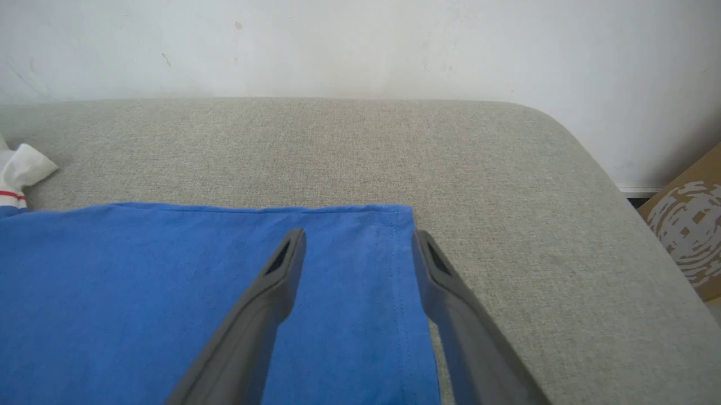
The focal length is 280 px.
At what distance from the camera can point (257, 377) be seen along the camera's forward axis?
6.4cm

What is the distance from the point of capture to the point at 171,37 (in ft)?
1.279

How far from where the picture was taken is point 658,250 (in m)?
0.227

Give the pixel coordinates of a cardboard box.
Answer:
(687, 236)

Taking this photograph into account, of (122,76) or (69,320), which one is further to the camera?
(122,76)

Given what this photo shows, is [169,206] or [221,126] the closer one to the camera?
[169,206]

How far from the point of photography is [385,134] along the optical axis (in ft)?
0.952

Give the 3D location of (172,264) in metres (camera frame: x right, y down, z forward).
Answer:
(-0.121, 0.041, 0.178)

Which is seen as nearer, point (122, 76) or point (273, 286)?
point (273, 286)

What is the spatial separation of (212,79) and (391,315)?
1.502 feet

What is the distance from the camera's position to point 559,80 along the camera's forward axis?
0.452m

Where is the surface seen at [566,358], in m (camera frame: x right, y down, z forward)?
(0.126, 0.095, 0.162)

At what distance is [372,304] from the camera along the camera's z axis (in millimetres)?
172

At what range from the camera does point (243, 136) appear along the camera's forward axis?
275mm

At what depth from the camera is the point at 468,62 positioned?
0.429 metres

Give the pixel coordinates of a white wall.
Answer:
(360,45)

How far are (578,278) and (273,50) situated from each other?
45.4cm

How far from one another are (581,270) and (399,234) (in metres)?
0.138

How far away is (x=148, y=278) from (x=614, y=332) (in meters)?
0.303

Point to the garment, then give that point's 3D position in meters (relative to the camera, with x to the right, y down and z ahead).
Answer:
(169, 293), at (-0.115, 0.056, 0.167)
